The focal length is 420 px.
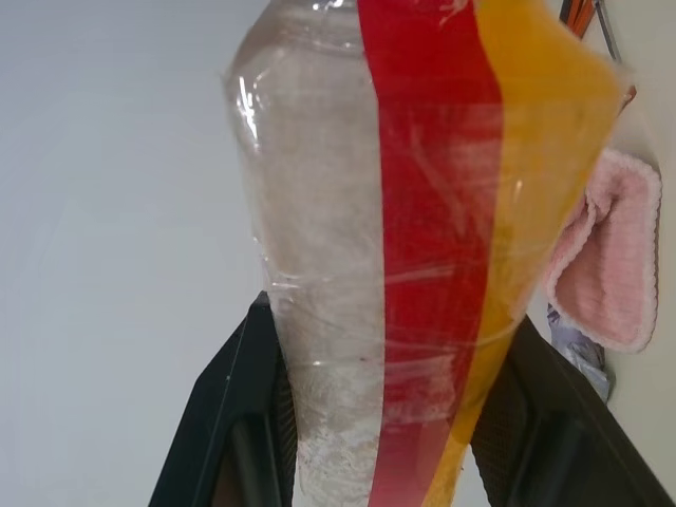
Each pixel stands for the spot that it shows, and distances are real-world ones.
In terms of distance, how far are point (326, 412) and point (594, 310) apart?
420 millimetres

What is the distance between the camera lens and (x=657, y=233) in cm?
34.9

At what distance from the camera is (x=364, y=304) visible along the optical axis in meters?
0.061

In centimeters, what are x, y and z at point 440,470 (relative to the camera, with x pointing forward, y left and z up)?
(7.8, -1.9, -4.0)

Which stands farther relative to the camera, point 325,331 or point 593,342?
point 593,342

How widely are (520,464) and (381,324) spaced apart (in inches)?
1.19

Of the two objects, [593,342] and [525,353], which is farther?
[593,342]

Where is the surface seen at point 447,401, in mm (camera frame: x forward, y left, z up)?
(67, -17, -23)

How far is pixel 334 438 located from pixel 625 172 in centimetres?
39.8

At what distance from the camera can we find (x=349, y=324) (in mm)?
62

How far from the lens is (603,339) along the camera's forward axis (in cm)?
39.3

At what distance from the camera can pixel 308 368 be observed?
2.65 inches

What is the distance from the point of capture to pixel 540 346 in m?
0.066

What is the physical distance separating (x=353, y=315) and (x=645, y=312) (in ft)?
1.285

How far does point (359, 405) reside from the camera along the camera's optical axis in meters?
0.069

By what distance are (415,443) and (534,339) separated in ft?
0.088

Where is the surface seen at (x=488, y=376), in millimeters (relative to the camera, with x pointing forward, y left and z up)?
(65, -23, -19)

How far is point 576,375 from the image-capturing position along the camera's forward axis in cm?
6.5

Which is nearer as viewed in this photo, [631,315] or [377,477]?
[377,477]

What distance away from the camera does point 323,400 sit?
0.070m

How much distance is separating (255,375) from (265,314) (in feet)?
0.044
